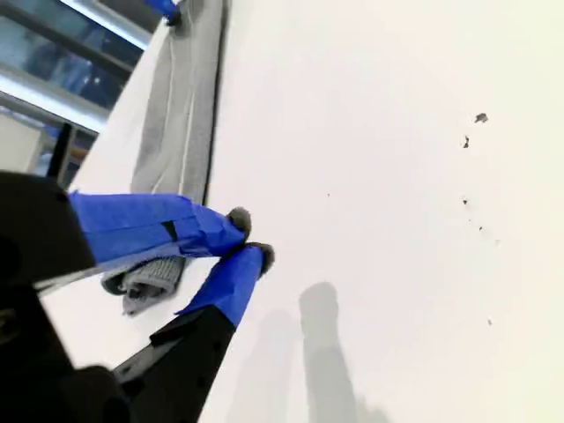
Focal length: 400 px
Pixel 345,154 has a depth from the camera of 178 millimeters.
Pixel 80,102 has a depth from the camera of 2545 millimeters.
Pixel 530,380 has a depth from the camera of 98 millimeters.
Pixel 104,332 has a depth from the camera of 349 millimeters.
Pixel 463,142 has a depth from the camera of 134 millimeters.
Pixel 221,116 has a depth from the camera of 298 millimeters.
